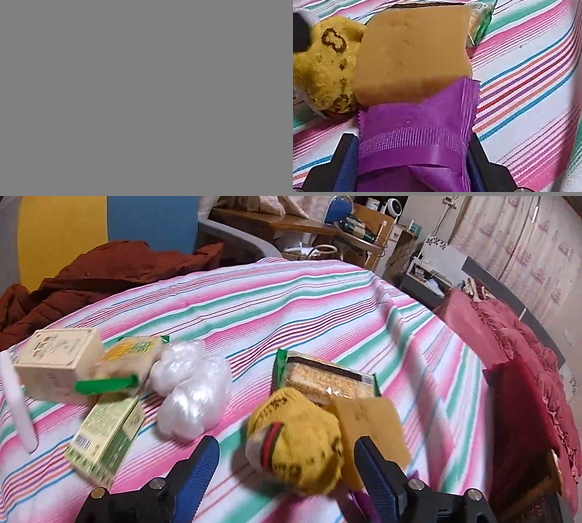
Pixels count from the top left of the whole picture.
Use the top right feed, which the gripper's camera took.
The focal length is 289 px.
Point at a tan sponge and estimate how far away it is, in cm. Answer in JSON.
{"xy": [414, 60], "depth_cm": 14.1}
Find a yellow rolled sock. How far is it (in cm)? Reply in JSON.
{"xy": [325, 65], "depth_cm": 14.7}
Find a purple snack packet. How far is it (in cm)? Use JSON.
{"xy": [416, 135], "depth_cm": 9.7}
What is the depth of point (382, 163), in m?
0.095
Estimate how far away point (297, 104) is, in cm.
18.4
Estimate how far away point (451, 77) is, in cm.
12.9
